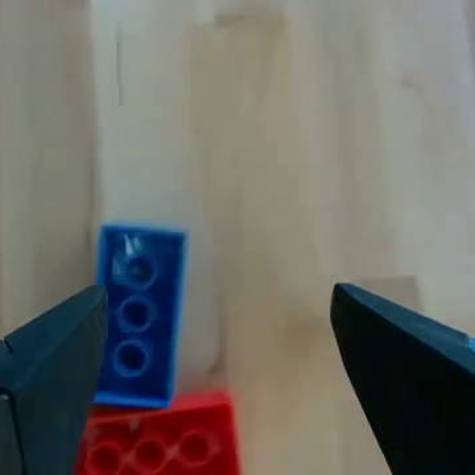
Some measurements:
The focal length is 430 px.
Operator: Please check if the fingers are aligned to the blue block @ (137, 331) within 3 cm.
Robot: no
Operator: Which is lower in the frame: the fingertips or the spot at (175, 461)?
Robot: the spot at (175, 461)
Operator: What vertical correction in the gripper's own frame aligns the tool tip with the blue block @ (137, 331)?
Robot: down 3.0 cm
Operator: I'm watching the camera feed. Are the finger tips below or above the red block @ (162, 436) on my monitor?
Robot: above
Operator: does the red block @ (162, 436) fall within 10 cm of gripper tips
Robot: yes
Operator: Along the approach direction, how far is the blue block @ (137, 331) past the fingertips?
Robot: 3.5 cm
